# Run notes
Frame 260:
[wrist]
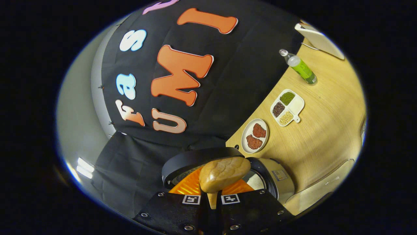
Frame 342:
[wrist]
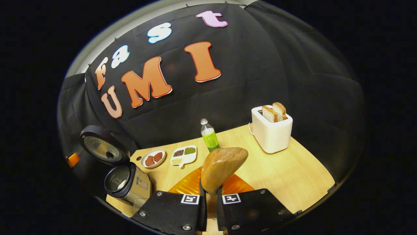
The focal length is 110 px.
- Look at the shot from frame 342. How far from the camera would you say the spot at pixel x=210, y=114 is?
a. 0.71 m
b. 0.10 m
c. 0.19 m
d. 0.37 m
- a. 0.71 m
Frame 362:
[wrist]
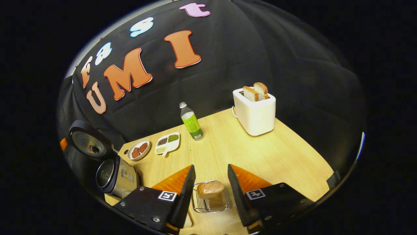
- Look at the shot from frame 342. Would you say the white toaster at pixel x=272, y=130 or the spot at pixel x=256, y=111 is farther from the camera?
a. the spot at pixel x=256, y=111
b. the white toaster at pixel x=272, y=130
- a. the spot at pixel x=256, y=111
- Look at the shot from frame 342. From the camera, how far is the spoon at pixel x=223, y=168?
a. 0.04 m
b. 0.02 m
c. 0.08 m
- c. 0.08 m
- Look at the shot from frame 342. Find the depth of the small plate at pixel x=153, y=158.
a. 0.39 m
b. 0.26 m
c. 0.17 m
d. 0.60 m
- d. 0.60 m
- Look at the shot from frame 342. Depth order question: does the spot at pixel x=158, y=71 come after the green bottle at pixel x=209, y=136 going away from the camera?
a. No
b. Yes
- b. Yes
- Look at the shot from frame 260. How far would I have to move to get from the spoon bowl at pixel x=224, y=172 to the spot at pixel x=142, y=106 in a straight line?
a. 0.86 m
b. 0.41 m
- a. 0.86 m
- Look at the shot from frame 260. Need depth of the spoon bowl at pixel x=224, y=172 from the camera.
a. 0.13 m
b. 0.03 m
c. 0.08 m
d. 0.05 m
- c. 0.08 m
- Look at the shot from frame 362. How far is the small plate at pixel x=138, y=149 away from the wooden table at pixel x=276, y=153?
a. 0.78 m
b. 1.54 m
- a. 0.78 m
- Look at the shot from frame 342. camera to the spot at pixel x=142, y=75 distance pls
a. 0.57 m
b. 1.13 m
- a. 0.57 m
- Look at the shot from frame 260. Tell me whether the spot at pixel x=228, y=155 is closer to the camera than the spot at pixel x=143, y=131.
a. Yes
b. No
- a. Yes
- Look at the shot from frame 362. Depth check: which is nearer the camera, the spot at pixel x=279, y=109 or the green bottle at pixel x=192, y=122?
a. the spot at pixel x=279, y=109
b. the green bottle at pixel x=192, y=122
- b. the green bottle at pixel x=192, y=122
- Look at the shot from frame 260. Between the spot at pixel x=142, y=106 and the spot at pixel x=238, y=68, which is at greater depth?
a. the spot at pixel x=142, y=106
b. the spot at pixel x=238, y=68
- a. the spot at pixel x=142, y=106
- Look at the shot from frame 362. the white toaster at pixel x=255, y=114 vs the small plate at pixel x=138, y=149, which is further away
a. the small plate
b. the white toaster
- a. the small plate
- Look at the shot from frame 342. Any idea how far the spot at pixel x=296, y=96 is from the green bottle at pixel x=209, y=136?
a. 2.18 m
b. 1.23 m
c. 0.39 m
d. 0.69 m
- d. 0.69 m
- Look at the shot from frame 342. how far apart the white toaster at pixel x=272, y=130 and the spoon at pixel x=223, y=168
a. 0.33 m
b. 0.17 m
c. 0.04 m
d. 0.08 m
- a. 0.33 m
